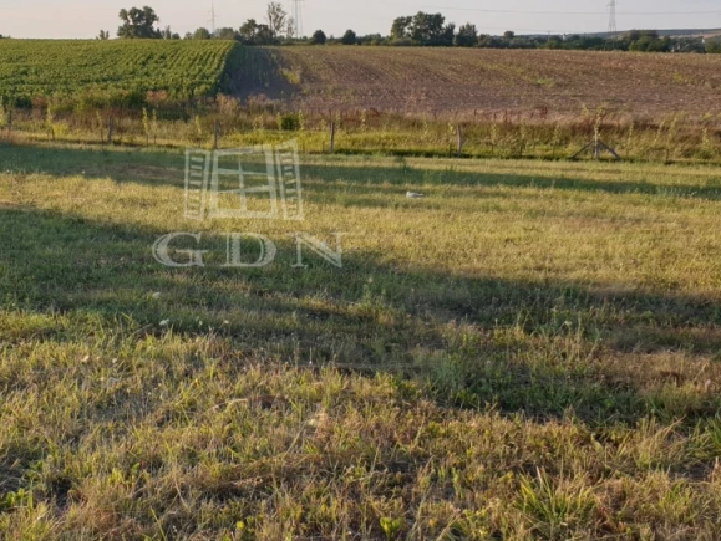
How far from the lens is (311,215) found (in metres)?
9.51

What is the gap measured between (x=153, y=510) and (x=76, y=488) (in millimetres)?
372

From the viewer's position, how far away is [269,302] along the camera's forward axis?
5.47 metres

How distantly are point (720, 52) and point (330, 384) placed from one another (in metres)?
77.0

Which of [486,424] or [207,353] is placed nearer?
[486,424]

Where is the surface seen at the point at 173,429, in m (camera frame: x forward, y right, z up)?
(3.34, -0.87, -0.74)

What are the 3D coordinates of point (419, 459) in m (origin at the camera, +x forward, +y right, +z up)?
(3.35, 0.24, -0.83)

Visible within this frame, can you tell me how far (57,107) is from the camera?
25.6m

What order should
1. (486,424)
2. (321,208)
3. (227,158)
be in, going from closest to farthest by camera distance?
(486,424) → (321,208) → (227,158)

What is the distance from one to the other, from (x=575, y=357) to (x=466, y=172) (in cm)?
1158

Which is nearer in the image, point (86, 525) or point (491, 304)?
point (86, 525)

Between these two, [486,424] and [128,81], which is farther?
[128,81]

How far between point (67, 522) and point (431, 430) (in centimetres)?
171

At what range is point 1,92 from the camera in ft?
98.5

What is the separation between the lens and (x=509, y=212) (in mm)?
10436

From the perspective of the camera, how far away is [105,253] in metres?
6.65

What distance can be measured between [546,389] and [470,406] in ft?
1.61

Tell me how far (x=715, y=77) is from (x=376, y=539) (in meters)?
51.2

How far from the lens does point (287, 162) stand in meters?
16.1

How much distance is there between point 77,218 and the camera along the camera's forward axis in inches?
322

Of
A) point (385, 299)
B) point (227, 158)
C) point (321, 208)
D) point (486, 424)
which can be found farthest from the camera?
point (227, 158)

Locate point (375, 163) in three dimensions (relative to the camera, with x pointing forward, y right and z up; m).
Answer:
(17.22, 0.31, 2.54)

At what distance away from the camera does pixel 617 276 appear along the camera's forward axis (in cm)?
684
